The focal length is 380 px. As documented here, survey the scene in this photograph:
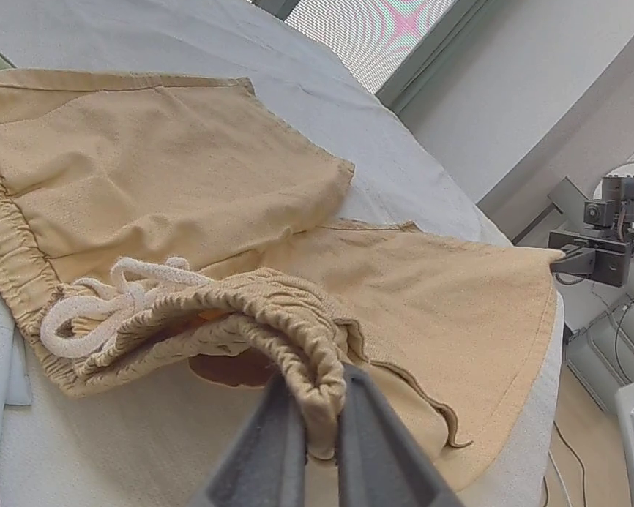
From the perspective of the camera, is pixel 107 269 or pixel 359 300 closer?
pixel 107 269

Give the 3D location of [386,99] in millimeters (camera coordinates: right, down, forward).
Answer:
(419, -900, 2084)

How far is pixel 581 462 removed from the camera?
55.73 inches

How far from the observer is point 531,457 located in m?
0.40

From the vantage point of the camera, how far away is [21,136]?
182 millimetres

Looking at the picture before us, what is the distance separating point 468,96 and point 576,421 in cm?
186.1

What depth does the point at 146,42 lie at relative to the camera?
426mm

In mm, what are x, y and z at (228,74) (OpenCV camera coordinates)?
(-142, -279, 544)

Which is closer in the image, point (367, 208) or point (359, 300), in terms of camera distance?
point (359, 300)

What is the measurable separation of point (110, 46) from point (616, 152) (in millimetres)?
2838

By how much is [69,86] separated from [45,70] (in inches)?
1.09

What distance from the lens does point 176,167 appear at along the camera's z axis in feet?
0.99

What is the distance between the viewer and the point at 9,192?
161 millimetres

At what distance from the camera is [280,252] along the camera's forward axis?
327 millimetres

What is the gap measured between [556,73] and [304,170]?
6.521 feet

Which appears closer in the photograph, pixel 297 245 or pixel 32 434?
pixel 32 434

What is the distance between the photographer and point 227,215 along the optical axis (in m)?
0.27

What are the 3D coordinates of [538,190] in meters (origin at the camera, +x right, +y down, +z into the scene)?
(1.514, -0.378, 2.343)

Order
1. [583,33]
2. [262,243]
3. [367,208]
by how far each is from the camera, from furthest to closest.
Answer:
[583,33]
[367,208]
[262,243]

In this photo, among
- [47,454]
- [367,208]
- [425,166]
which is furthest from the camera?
[425,166]

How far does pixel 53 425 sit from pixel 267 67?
729mm

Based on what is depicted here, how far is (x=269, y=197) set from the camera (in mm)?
325

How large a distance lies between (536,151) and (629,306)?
110.7cm
